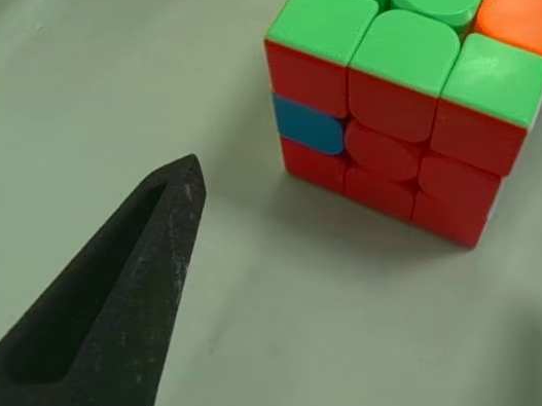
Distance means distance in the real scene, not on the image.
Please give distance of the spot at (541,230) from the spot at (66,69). 0.144 metres.
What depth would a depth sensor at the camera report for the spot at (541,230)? 0.166 metres.
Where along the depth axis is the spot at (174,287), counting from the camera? 0.109 metres.
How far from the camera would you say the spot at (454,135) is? 0.128 metres.
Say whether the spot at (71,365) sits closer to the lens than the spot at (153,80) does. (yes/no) Yes.
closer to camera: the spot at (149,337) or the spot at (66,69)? The spot at (149,337).
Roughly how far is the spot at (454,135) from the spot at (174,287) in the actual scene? 0.061 metres.
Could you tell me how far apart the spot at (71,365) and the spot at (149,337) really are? 0.017 metres.
